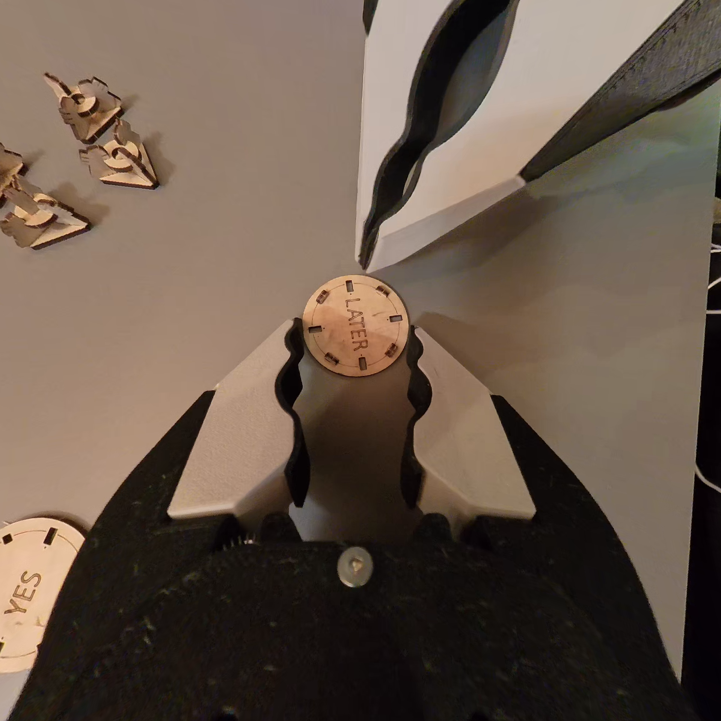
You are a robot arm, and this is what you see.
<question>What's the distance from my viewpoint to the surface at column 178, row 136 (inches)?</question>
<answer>Approximately 6.7 in</answer>
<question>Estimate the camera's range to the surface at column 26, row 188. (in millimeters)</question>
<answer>Approximately 142 mm</answer>
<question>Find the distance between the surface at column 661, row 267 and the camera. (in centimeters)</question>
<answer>Approximately 17.2 cm</answer>
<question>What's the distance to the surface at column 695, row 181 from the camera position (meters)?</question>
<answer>Approximately 0.186 m</answer>
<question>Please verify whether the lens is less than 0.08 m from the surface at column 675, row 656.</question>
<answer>No</answer>
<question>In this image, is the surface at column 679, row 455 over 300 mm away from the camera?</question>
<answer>No</answer>
